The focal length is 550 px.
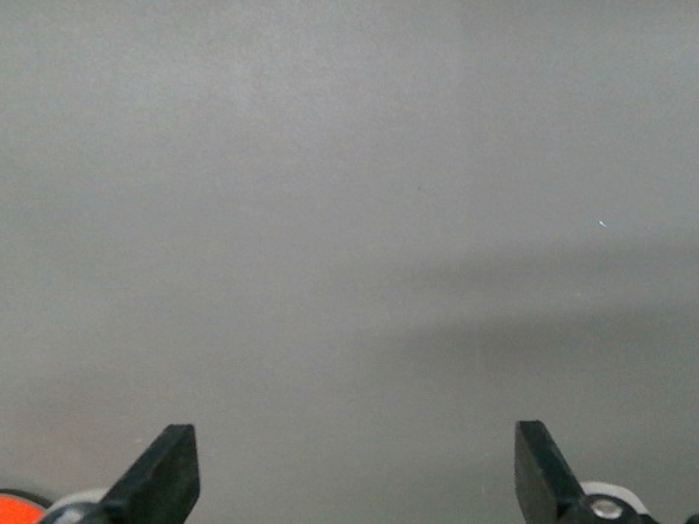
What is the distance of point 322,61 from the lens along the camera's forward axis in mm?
516

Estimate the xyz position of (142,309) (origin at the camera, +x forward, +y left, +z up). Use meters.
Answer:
(0.583, 0.213, -0.049)

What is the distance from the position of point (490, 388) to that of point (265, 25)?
43.1 cm

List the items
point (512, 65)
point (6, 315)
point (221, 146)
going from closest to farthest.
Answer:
point (512, 65), point (221, 146), point (6, 315)

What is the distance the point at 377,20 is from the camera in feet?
1.66

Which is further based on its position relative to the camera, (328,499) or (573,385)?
(328,499)

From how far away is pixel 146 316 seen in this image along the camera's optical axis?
1.916 ft

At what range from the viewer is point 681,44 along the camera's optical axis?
492mm

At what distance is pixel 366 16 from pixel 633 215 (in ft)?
1.08

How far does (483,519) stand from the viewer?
24.27 inches

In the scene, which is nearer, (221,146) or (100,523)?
(100,523)

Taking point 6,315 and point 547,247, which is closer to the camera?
point 547,247

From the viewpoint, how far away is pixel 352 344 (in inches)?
22.75

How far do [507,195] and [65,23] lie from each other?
451 millimetres

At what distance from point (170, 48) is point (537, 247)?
0.41 meters

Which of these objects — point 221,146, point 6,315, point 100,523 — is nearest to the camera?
point 100,523

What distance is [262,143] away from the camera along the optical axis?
0.54m

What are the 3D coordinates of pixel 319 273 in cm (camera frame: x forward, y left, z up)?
(56.3, 2.9, -1.1)

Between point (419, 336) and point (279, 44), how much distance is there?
12.67 inches

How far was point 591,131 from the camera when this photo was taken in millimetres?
515

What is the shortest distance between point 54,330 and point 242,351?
0.648 feet

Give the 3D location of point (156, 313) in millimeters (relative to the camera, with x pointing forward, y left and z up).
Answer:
(583, 199, -54)

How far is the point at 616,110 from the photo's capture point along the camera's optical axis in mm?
509
